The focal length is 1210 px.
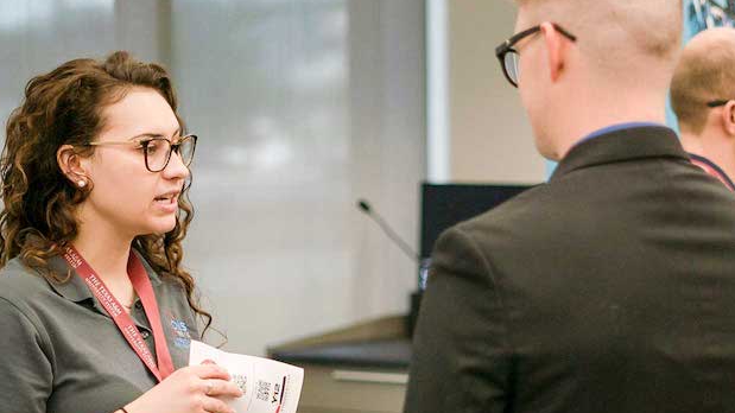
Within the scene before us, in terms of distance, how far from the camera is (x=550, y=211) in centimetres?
124

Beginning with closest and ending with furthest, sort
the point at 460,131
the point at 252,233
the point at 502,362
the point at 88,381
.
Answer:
the point at 502,362, the point at 88,381, the point at 252,233, the point at 460,131

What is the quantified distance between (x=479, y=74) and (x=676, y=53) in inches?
138

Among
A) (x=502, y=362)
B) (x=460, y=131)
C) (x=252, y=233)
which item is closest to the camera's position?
(x=502, y=362)

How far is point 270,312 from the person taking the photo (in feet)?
13.6

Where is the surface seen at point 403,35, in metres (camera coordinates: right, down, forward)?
(0.14, -0.66, 4.69)

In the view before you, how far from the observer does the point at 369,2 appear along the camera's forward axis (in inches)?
180

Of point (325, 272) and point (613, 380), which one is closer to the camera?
point (613, 380)

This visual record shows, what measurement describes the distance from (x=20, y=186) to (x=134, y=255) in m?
0.23

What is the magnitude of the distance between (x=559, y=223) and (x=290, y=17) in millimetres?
3129

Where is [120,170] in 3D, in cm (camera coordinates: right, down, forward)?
(-38, -6, 187)

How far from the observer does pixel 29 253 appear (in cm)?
180

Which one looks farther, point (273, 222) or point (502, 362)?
point (273, 222)

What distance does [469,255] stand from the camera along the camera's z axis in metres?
1.19

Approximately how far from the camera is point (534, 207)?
4.09 feet

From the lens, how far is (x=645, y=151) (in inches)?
50.8

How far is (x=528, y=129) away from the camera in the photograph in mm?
4829

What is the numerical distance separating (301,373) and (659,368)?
0.80 metres

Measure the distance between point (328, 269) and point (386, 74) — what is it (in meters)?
0.80

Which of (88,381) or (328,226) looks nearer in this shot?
(88,381)

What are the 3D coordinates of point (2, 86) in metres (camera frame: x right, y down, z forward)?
(-0.99, -0.33, 3.26)

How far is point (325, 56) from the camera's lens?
14.4ft

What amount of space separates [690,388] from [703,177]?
0.77 ft
